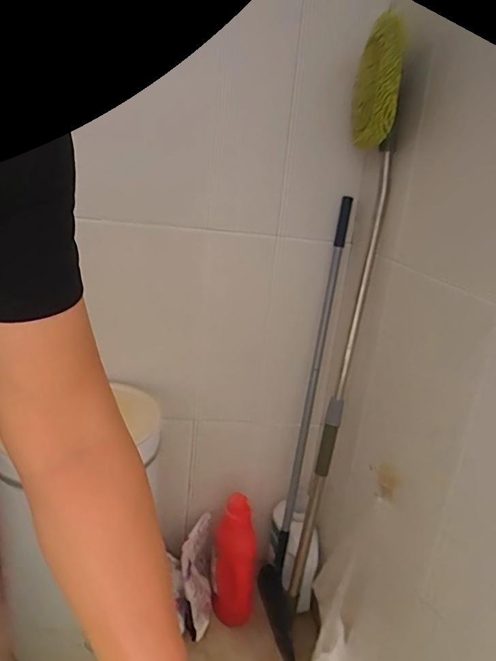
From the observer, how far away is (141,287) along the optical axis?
3.877ft

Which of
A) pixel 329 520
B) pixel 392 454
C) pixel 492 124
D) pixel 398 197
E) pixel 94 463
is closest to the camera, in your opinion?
pixel 94 463

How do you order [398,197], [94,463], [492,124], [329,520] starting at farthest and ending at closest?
[329,520] → [398,197] → [492,124] → [94,463]

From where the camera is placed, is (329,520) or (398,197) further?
(329,520)

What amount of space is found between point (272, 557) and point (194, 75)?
111.6 cm

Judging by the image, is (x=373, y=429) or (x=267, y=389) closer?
(x=373, y=429)

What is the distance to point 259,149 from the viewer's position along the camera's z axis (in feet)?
3.324

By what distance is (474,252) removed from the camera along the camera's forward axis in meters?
0.616

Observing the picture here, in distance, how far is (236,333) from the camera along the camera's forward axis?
3.751 ft

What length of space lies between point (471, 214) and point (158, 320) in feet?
2.517

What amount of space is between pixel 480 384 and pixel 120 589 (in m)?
0.602

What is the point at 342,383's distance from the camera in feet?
3.329

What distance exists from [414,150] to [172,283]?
0.626 m

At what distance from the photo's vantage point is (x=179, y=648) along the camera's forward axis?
1.068 ft

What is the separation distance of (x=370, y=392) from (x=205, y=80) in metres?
0.760

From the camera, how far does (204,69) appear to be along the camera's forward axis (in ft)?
3.383

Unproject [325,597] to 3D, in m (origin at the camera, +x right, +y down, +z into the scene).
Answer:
(0.163, 0.565, 0.999)

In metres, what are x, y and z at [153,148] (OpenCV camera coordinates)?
(-0.223, -0.431, 1.120)

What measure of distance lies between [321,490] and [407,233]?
1.928 feet

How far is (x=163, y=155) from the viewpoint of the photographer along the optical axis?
1.109 meters

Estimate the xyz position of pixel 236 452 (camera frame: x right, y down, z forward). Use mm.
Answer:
(-27, 291, 1126)

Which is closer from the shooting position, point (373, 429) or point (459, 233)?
point (459, 233)

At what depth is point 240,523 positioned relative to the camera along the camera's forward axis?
1058mm
